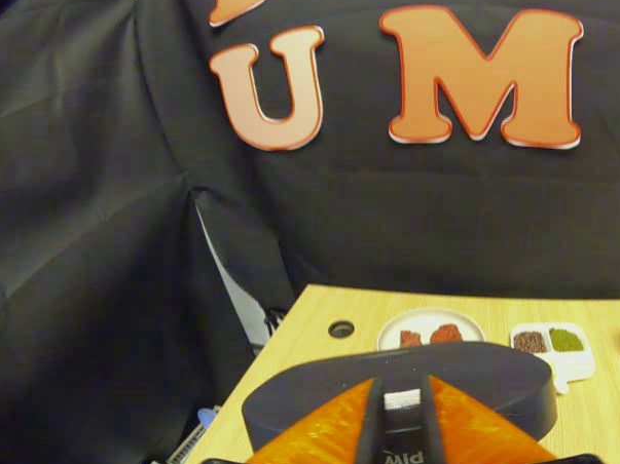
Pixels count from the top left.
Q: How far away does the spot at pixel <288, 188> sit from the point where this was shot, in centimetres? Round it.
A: I'd say 82 cm.
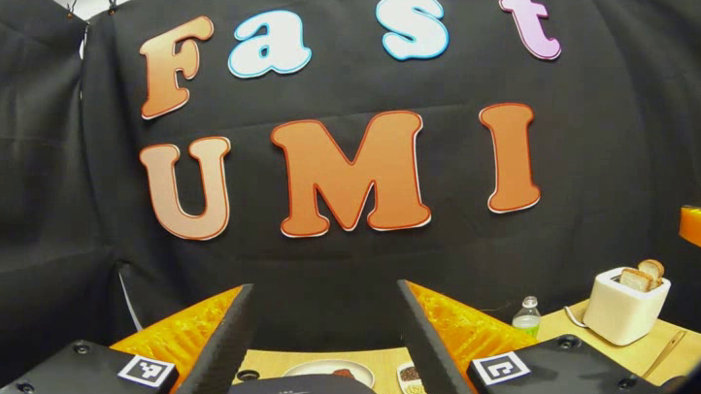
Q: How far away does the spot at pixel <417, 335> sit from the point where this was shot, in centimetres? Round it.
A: I'd say 12 cm.
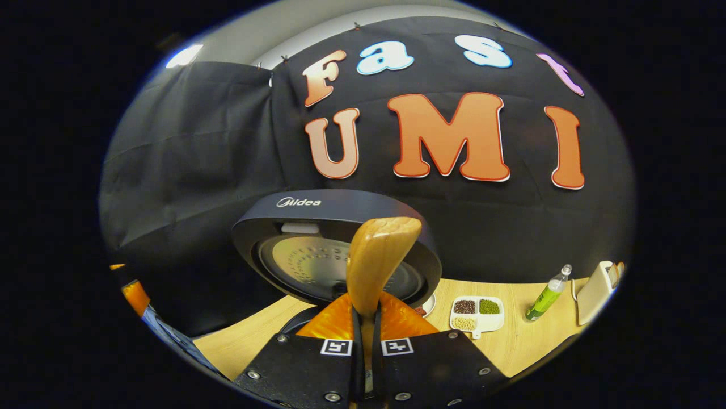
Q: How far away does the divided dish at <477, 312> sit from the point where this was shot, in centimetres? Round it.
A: I'd say 35 cm.
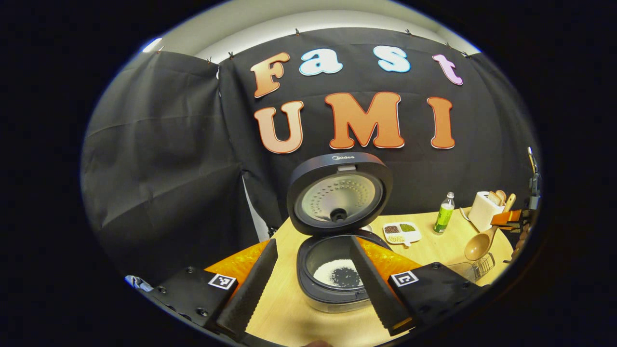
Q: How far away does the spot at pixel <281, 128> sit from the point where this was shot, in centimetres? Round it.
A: I'd say 84 cm.
